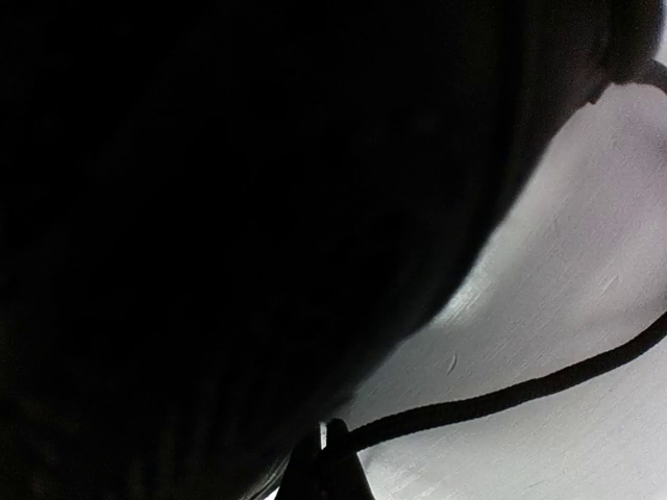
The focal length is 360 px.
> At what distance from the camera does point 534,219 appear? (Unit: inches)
2.6 inches.
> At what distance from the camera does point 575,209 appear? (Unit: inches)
2.4 inches.
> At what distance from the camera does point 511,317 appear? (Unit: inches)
2.8 inches.
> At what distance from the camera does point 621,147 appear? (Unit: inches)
2.2 inches.
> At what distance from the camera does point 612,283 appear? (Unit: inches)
2.4 inches.
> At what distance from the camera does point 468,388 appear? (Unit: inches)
3.0 inches.
